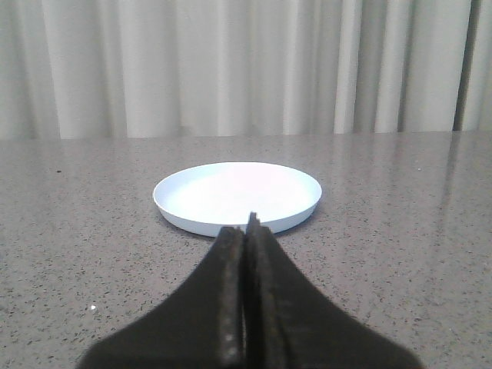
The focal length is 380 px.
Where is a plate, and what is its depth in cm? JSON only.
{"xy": [202, 199], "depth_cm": 43.6}
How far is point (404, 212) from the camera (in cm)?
39.7
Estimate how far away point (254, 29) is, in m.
0.719
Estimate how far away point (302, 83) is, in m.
0.733
